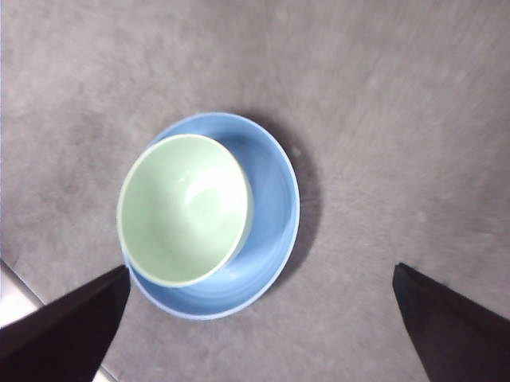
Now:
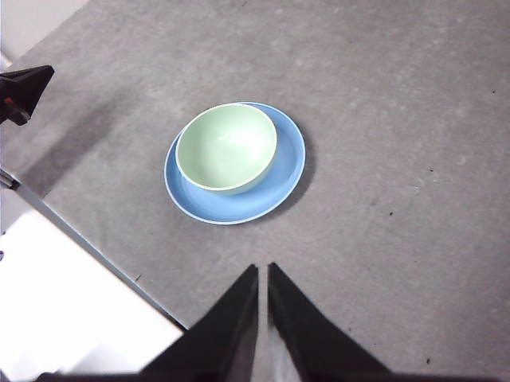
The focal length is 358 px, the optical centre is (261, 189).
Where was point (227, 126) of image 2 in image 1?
[186, 161]
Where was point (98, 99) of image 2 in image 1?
[42, 123]
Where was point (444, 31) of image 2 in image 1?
out of view
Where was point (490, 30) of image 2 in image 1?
out of view
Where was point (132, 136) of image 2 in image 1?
[86, 175]
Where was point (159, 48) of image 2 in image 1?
[96, 30]
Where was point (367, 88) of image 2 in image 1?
[394, 48]
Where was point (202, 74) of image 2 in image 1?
[153, 64]
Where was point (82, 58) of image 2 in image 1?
[18, 65]
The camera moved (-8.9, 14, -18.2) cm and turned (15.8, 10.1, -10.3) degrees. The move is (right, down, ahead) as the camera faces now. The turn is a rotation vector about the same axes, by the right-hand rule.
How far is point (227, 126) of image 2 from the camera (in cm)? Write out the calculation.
In image 1: (186, 161)
Lens distortion: small
Without the rotation = (186, 161) rotated by (-15.8, -10.1, 10.3) degrees = (113, 242)
Shift in y = 242 - 126 = 116 px
Pixels from centre = 242 - 189 = 53 px
Depth = (focal length * move down - pixels from centre * move ahead) / shift = (358 * 14 - 53 * (-18.2)) / 116 = (5012 - (-964.6)) / 116 = 5976.6 / 116 = 51.5 cm
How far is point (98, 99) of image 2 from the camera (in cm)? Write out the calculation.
In image 1: (42, 123)
Lens distortion: small
Without the rotation = (42, 123) rotated by (-15.8, -10.1, 10.3) degrees = (-39, 172)
Shift in x = -39 - 98 = -137 px
Pixels from centre = -39 - 261 = -300 px
Depth = (focal length * move right - pixels from centre * move ahead) / shift = (358 * (-8.9) - (-300) * (-18.2)) / (-137) = (-3186.2 - 5460) / (-137) = -8646.2 / (-137) = 63.1 cm
